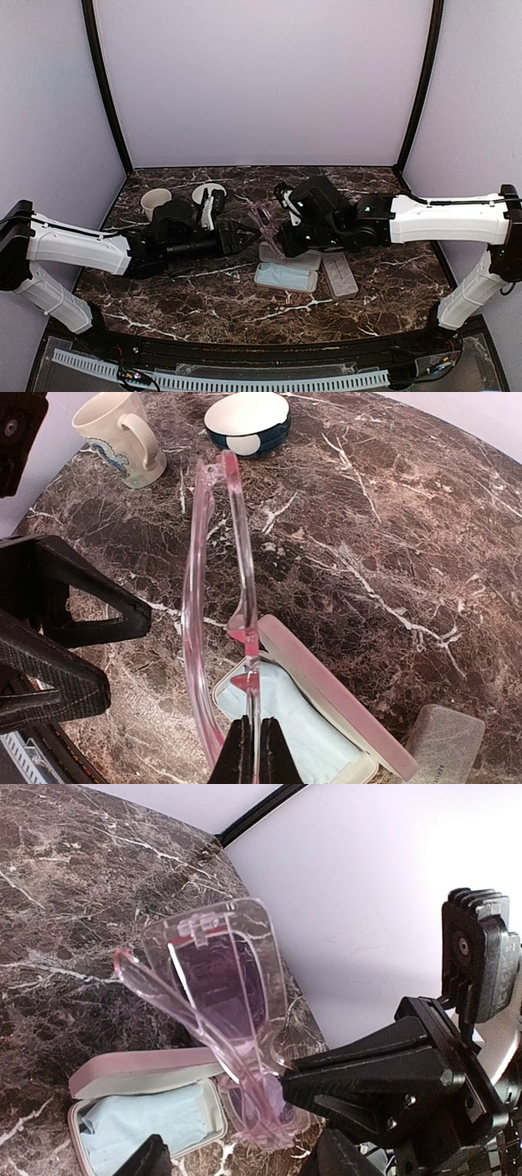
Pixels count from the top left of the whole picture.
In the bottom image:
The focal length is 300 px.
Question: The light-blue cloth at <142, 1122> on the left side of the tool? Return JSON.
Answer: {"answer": true}

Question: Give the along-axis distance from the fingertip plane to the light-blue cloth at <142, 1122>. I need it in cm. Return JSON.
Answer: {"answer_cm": 10.5}

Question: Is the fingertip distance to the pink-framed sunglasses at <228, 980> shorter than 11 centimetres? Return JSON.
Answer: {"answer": true}

